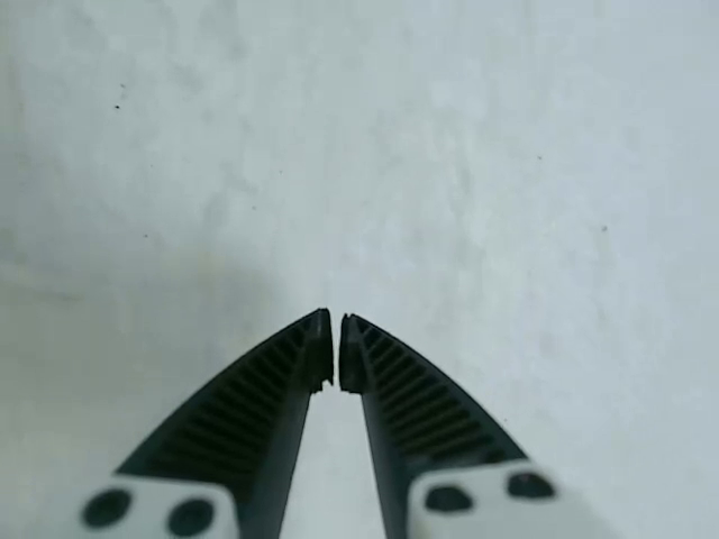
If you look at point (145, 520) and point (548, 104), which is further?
point (548, 104)

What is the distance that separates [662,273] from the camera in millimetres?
170

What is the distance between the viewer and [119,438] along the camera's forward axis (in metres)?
0.147

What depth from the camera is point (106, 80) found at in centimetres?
15.3

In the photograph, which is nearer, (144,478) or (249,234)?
(144,478)

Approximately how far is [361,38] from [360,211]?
5.6 centimetres

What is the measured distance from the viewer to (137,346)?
0.489 ft

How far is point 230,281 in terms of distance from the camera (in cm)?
15.3

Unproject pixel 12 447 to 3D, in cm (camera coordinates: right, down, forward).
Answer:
(-10.2, 5.1, 14.3)

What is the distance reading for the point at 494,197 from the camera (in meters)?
0.165

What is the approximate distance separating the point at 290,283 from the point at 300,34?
0.079 m

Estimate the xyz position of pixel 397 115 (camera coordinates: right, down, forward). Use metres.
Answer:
(0.008, -0.050, 0.163)

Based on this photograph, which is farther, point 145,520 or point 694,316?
point 694,316

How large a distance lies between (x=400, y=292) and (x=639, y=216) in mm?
85

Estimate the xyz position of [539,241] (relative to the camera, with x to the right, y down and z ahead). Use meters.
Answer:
(0.055, -0.009, 0.165)

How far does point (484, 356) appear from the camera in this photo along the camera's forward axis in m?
0.161

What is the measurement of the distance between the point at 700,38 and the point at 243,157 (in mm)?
163

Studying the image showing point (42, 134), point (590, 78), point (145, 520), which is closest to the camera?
point (145, 520)

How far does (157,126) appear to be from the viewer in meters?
0.154

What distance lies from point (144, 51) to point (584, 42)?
0.467ft

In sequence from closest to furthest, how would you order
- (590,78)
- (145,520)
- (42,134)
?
(145,520) → (42,134) → (590,78)

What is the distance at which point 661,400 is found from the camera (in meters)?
0.167
